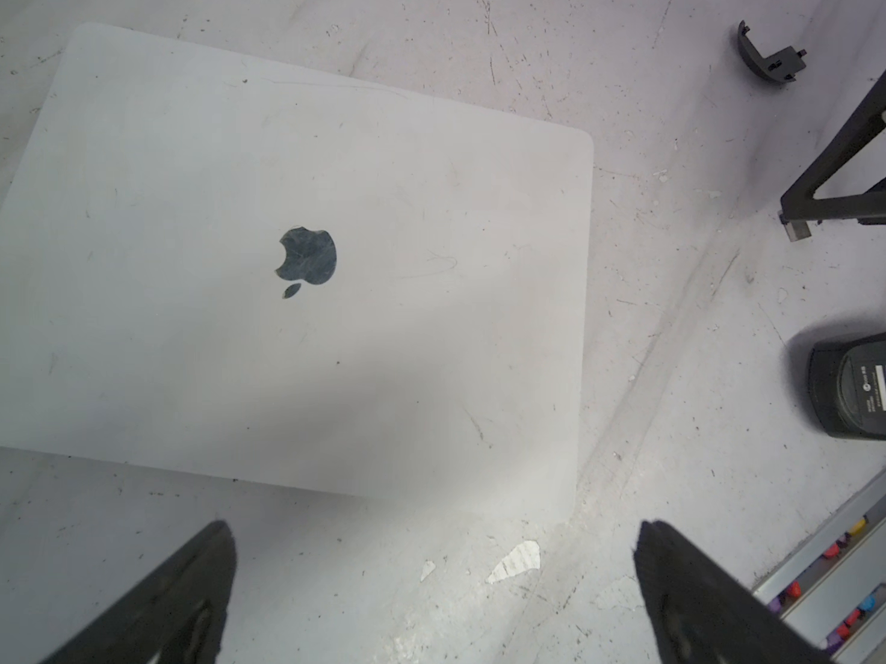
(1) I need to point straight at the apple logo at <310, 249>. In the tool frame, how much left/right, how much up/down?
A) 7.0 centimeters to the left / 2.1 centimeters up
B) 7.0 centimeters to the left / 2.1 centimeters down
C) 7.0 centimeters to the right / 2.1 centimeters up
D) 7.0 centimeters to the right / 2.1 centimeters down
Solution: A
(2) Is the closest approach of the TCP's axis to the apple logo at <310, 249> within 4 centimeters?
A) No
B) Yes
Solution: A
